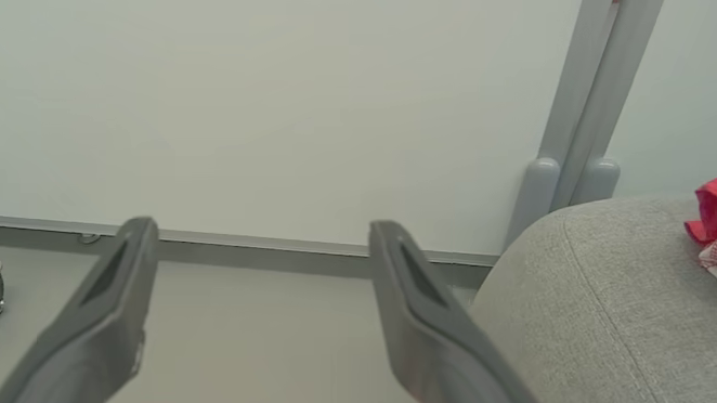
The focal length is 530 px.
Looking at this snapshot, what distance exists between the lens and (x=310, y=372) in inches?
27.17

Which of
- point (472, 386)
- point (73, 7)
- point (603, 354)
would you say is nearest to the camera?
point (472, 386)

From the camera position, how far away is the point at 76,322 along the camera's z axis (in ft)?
0.246

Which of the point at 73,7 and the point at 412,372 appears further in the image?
the point at 73,7

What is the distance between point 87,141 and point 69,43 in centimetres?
13.7

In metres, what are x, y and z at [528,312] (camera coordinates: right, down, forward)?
(0.121, 0.081, 0.408)

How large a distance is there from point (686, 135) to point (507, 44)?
254mm

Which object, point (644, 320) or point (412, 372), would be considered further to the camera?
point (644, 320)

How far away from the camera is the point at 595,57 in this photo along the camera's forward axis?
0.674 m

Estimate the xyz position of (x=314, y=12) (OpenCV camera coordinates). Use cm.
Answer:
(-5.2, -22.0, 62.8)

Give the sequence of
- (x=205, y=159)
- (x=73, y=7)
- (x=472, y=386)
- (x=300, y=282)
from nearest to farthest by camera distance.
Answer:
(x=472, y=386) < (x=73, y=7) < (x=205, y=159) < (x=300, y=282)

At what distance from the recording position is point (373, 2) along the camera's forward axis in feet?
2.054

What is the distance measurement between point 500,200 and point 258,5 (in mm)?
408

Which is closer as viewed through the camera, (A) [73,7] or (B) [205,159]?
(A) [73,7]

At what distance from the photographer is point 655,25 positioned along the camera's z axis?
2.144 ft

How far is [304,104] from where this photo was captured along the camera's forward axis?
0.684m

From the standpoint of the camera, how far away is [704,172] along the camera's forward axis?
74.9 centimetres

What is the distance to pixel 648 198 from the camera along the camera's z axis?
0.453 meters

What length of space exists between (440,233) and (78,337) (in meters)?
0.735

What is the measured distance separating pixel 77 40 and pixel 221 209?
11.81 inches

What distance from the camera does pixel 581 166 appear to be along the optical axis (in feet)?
2.427

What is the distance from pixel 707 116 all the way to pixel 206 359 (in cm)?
68.7

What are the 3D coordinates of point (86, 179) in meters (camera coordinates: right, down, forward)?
(-0.403, -0.037, 0.730)
